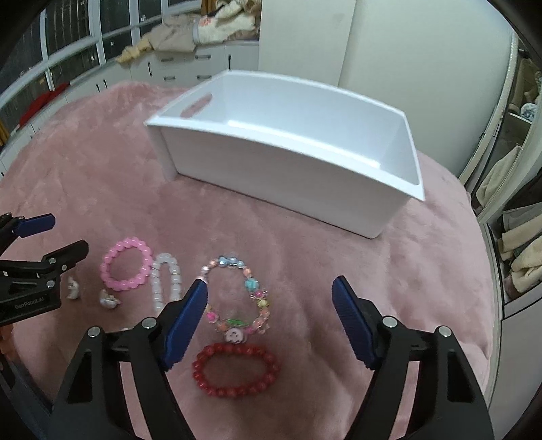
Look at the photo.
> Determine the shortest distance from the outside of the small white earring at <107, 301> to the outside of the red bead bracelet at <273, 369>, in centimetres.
10.4 cm
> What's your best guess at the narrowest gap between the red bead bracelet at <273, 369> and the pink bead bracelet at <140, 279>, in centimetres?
9.9 cm
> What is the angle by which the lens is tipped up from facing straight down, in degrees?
34°
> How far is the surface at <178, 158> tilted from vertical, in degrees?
3°
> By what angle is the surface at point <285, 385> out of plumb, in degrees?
90°
